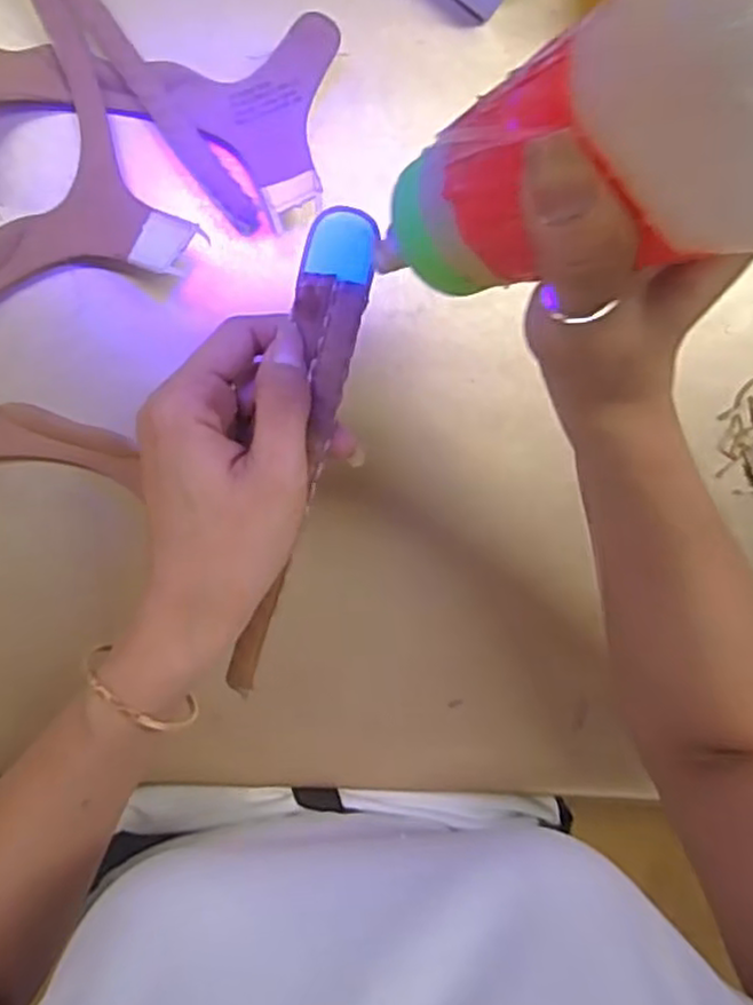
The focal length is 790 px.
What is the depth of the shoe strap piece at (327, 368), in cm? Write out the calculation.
Endpoints: (352, 206), (228, 686)
Actual span ≈ 19.0 cm
Span in pixels = √((352 − 228)² + (686 − 206)²) = 496 px
Depth = focal length × actual span ÷ span in pixels = 790 × 19.0 ÷ 496 = 30.3 cm
